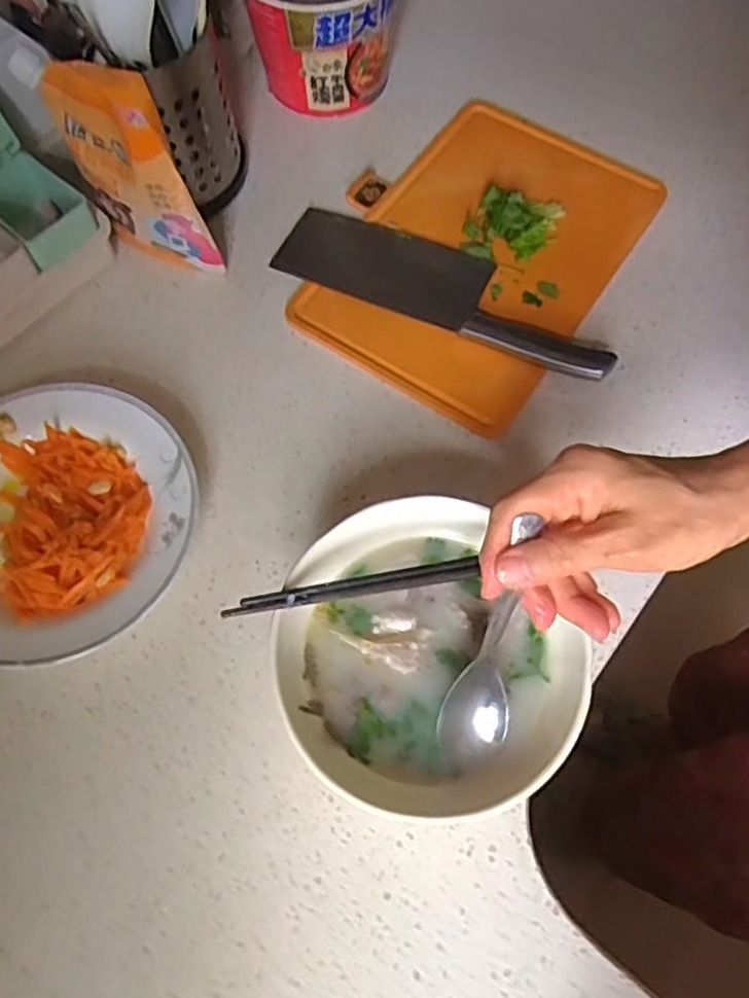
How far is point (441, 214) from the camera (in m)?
0.566
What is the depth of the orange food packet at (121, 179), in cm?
50.4
